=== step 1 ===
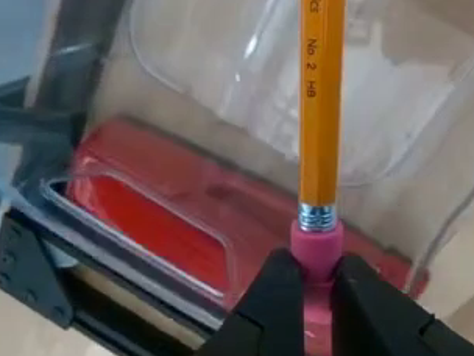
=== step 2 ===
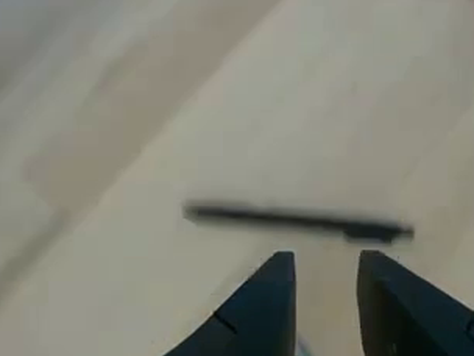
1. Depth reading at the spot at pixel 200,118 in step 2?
Around 0.330 m.
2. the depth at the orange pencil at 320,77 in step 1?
About 0.084 m from the camera.
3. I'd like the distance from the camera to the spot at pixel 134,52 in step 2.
About 0.337 m.
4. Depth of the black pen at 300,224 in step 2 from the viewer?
Maybe 0.315 m.
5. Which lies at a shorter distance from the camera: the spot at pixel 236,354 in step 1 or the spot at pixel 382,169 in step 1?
The spot at pixel 236,354 in step 1 is nearer.
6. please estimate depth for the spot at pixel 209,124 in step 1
About 0.256 m from the camera.
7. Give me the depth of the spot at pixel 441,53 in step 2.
About 0.327 m from the camera.
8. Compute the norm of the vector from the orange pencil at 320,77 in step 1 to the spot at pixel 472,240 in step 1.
Straight line: 0.186 m.
